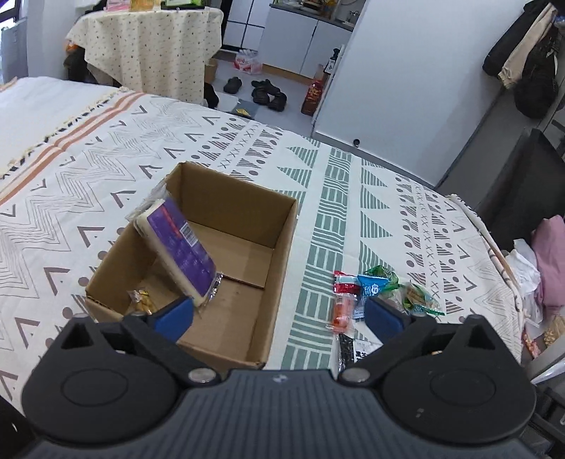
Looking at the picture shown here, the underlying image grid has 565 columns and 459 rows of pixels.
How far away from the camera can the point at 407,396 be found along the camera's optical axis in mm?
48

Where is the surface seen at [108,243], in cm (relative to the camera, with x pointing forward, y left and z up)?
(29.3, 22.4, -1.1)

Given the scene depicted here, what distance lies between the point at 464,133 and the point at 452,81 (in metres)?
0.343

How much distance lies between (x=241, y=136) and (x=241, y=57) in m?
2.109

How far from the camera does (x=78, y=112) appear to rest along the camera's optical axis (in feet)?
1.543

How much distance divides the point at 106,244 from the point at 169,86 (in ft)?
2.190

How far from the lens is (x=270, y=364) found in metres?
0.260

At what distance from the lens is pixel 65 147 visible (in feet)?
1.274

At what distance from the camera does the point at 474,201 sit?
43.53 inches

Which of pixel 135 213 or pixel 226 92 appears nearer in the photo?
pixel 135 213

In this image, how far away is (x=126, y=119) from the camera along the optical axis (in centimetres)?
49.8

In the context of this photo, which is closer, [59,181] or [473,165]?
[59,181]

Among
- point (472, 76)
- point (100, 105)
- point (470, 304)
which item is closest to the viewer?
point (470, 304)

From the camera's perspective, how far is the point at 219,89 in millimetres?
1735

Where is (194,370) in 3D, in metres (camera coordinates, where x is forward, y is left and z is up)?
(0.061, 0.023, -0.036)

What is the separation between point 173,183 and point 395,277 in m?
0.327

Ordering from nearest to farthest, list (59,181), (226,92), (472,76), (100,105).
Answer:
(59,181) < (100,105) < (472,76) < (226,92)

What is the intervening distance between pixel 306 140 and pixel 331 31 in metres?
2.125

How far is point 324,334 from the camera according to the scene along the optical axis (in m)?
0.298

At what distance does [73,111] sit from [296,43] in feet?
7.497

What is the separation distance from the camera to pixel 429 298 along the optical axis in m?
0.333

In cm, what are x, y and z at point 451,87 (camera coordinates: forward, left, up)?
(105.8, -96.4, 82.8)
